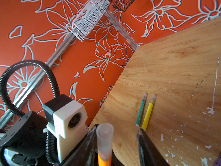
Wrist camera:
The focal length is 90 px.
Q: Robot, how far are your fingertips from the green pen at pixel (141, 113) (cm)? Write numbers in words.
A: Thirty centimetres.
